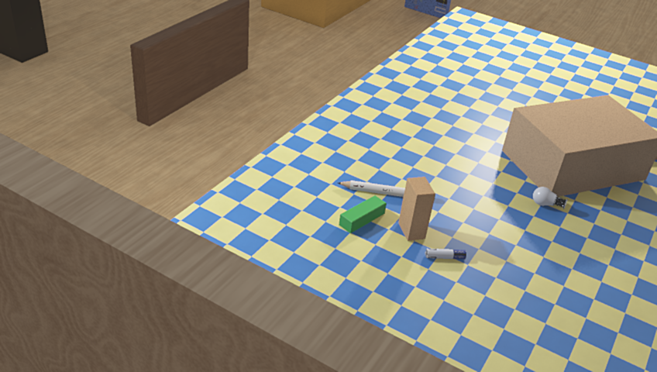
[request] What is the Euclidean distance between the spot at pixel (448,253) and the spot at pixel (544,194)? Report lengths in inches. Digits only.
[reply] 6.7
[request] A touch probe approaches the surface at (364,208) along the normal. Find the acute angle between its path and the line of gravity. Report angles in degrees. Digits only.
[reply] 0
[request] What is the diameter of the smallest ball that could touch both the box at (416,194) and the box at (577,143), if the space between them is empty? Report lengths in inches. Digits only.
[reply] 7.4
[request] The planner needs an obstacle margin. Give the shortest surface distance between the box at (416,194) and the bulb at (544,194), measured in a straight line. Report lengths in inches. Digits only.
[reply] 6.3
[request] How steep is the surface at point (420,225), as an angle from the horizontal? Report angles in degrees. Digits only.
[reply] 90
